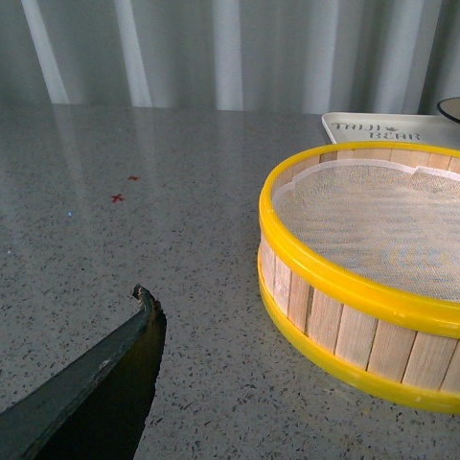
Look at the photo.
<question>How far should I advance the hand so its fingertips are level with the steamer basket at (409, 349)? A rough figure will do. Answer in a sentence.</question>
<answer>Ignoring sideways offset, the steamer basket is ahead of the fingertips along the tool axis by 50mm.</answer>
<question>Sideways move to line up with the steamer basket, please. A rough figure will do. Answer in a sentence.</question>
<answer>Centering the tool tip on the steamer basket calls for a sideways translation of 48mm to the right.</answer>
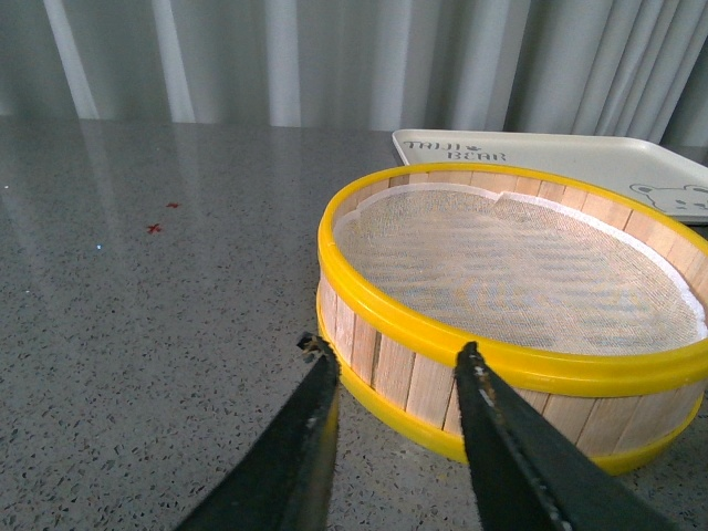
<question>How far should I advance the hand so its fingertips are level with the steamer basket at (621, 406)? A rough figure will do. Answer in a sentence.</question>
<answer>Ignoring sideways offset, the steamer basket is ahead of the fingertips along the tool axis by 43mm.</answer>
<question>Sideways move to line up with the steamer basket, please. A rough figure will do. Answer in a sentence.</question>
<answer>Centering the tool tip on the steamer basket calls for a sideways translation of 95mm to the right.</answer>
